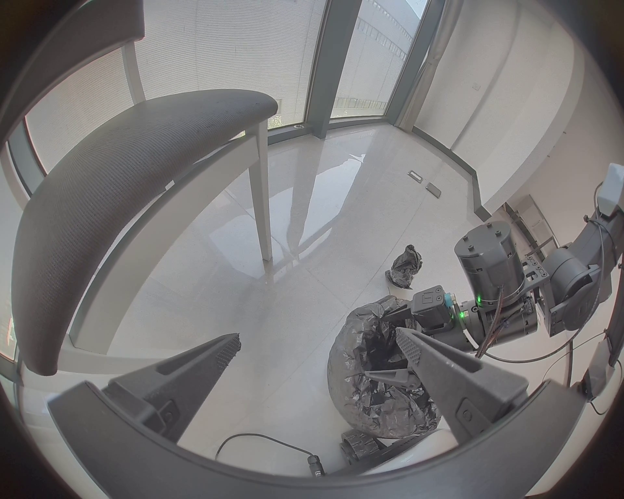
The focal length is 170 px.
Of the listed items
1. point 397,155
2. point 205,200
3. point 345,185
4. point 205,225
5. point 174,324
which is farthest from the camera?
point 397,155

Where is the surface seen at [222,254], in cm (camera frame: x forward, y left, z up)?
(51.0, 29.6, -1.4)

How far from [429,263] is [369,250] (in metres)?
0.313

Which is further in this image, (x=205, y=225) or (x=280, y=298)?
(x=205, y=225)

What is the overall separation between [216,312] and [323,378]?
1.146ft

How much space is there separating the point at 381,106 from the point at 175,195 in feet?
7.839

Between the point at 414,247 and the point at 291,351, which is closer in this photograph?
the point at 291,351

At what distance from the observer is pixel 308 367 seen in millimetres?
396

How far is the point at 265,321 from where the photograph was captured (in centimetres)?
43.8

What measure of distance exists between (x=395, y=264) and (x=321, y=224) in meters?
0.309

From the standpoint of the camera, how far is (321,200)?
72.0cm

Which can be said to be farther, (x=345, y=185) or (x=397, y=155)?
(x=397, y=155)

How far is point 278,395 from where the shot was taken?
345 mm

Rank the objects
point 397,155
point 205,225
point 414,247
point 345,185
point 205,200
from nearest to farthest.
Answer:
point 205,200 → point 205,225 → point 414,247 → point 345,185 → point 397,155

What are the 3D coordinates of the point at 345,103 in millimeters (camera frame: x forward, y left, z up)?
(1145, -283, 1260)

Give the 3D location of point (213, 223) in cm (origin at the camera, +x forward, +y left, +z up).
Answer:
(56.1, 36.7, 10.0)

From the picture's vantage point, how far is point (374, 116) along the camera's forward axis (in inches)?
61.76

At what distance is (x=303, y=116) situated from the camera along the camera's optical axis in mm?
994

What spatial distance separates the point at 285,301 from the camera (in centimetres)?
47.9

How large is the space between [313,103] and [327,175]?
0.586 meters

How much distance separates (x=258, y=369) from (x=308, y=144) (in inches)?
46.35

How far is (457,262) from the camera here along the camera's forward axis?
0.701m

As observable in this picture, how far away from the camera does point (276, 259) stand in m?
0.540
